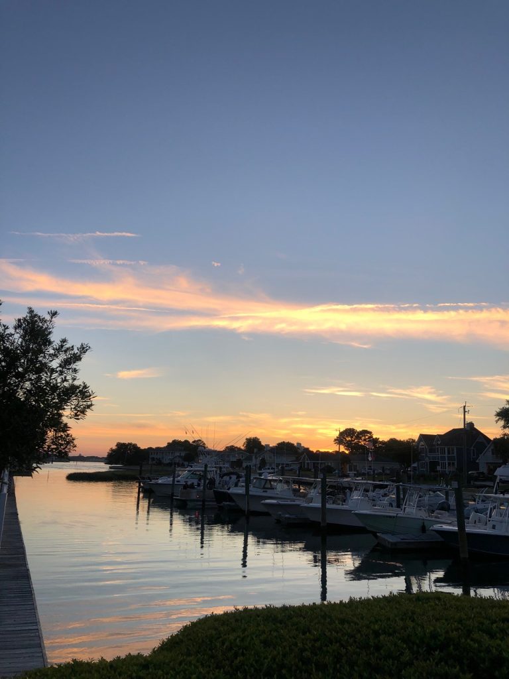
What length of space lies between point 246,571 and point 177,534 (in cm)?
1407

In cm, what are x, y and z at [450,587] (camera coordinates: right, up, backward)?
(828, -1046, -2597)

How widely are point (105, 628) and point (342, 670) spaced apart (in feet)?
37.8

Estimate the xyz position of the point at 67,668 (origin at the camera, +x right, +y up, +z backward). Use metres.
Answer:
(-2.60, -4.56, -8.52)

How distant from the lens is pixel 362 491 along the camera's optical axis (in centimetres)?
4341

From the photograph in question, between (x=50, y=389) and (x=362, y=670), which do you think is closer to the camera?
(x=362, y=670)

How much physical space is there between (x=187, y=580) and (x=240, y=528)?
20.7 meters

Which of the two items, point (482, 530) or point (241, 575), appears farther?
point (482, 530)

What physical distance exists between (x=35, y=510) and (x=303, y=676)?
1997 inches

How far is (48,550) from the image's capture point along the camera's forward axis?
31.5 meters

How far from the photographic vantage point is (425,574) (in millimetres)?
28641

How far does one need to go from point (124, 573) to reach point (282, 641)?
61.1 ft

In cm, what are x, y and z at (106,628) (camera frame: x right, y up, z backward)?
(-420, -820, -1742)

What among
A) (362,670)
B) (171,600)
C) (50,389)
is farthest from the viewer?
(171,600)

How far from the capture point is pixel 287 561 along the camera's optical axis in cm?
3092

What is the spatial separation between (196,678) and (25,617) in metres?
8.35

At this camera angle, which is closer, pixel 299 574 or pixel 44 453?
pixel 44 453

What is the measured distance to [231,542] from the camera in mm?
37188

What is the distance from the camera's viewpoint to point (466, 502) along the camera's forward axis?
48219 mm

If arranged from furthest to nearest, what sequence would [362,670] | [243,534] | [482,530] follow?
1. [243,534]
2. [482,530]
3. [362,670]

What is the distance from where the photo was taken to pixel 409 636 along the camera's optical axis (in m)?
8.63

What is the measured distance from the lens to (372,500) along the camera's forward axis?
43531 millimetres

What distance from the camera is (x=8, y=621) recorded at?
1416cm
